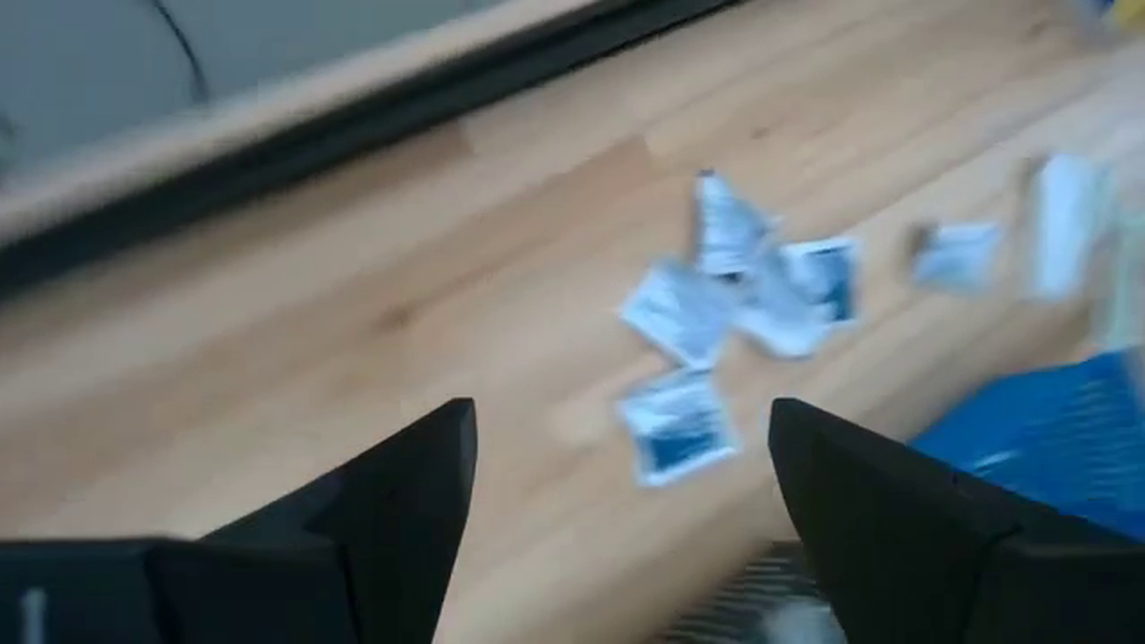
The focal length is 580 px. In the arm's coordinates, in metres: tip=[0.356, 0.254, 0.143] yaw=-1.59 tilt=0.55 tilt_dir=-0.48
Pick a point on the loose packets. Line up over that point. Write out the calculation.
Loose packets: at (734, 313)
Going straight down, the gripper lands at: (512, 417)
Offset right in the picture ≈ 0.106 m
Offset up in the picture ≈ 0.049 m
Picture right, in the arm's axes = (cos(yaw), sin(yaw)) = (cos(-1.59), sin(-1.59)) = (-0.019, -1.000)
Picture up, in the arm's axes = (-sin(yaw), cos(yaw)) = (1.000, -0.019)
Move = offset right · picture right + offset up · picture up = 0.106 · (-0.019, -1.000) + 0.049 · (1.000, -0.019) = (0.047, -0.107) m
Goal = tip + move = (0.356, 0.254) + (0.047, -0.107) = (0.403, 0.147) m
Length of the move = √(0.047² + (-0.107)²) = 0.117 m
Lined up before the move (within 0.02 m)? 0.117 ≥ 0.02, so no
